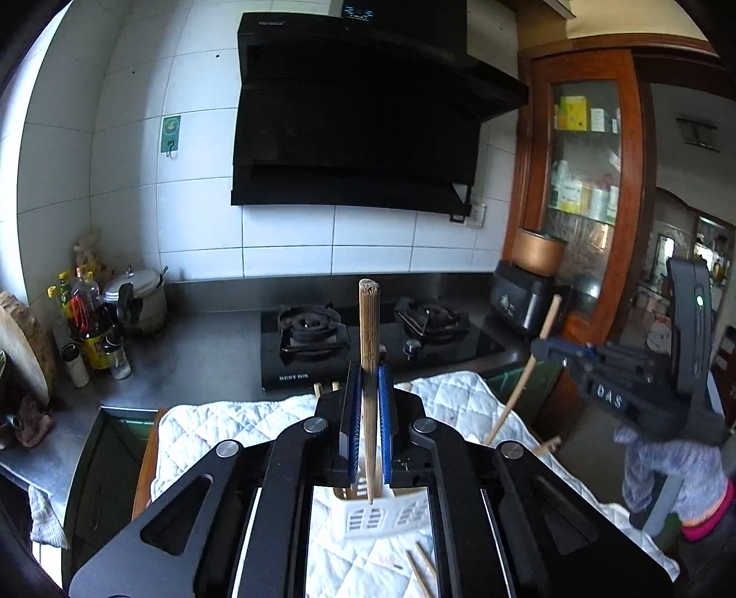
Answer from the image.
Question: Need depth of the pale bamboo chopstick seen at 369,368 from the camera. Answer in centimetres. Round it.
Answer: approx. 12 centimetres

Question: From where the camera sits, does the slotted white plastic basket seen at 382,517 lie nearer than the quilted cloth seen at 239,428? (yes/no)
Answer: yes

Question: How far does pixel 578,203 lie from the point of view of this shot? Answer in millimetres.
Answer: approx. 926 millimetres

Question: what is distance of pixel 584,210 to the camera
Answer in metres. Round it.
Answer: approx. 0.91 metres

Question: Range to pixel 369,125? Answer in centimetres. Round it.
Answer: approx. 81 centimetres

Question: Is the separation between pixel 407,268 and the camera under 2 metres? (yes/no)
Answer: yes

